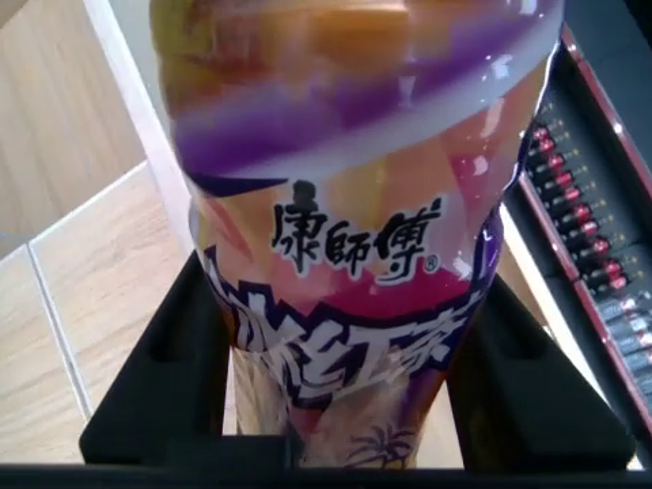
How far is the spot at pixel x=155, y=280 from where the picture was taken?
27.2 cm.

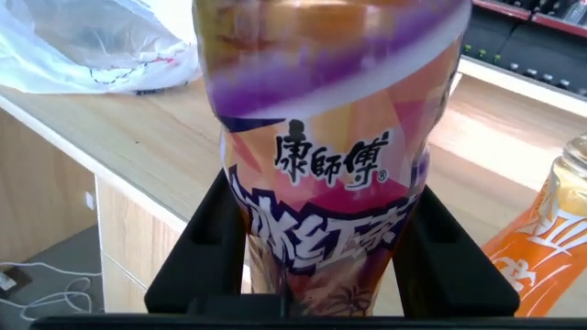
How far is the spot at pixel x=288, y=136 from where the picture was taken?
6.3 cm.

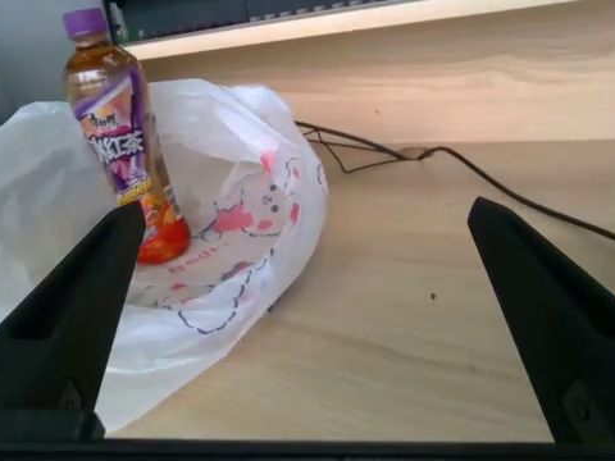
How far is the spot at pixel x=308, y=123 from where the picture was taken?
63.1 cm.

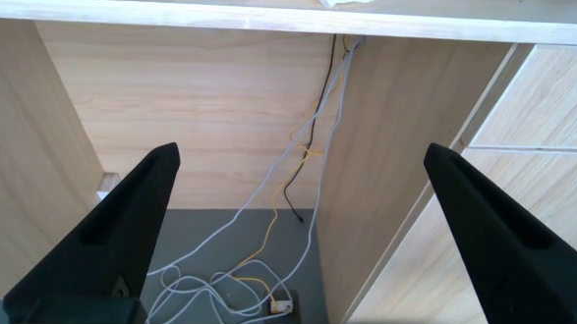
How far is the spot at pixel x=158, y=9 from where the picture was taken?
22.7 cm.

